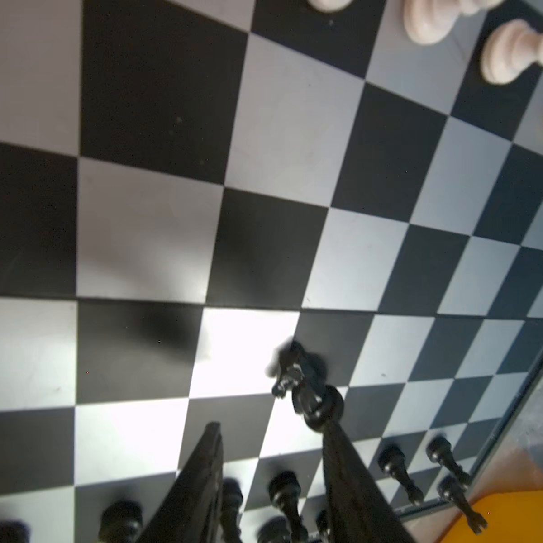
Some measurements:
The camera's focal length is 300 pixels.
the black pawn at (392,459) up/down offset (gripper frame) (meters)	down by 0.078
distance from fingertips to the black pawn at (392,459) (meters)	0.113
